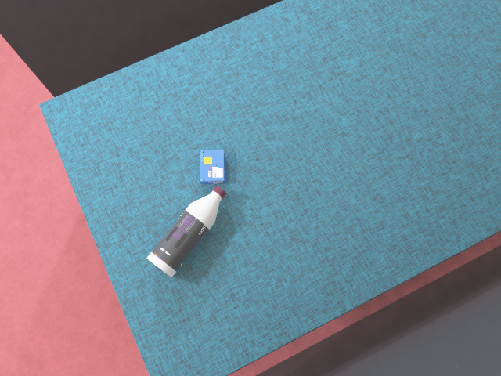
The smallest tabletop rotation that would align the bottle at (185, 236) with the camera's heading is 36 degrees.
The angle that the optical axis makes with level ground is 74 degrees.
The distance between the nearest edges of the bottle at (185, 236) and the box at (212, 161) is 16 mm.
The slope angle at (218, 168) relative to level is 0 degrees.
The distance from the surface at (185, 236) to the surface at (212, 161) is 187 mm.
